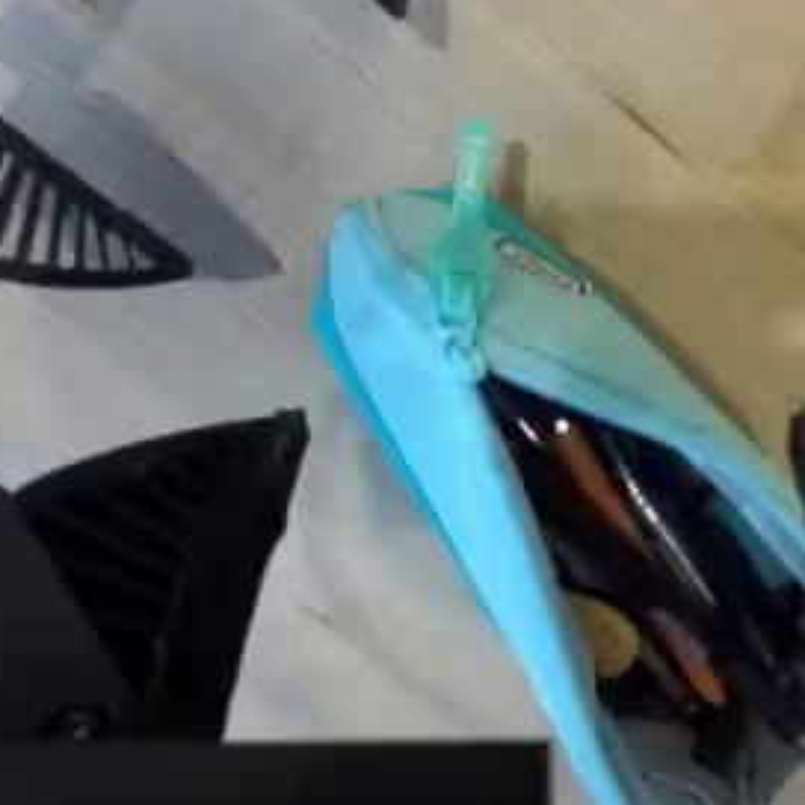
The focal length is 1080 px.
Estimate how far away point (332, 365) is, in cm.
37.0
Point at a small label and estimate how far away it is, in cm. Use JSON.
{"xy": [566, 285], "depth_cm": 33.7}
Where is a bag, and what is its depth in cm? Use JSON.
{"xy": [605, 501], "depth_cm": 34.6}
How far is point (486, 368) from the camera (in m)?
0.286
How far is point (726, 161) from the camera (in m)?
0.378
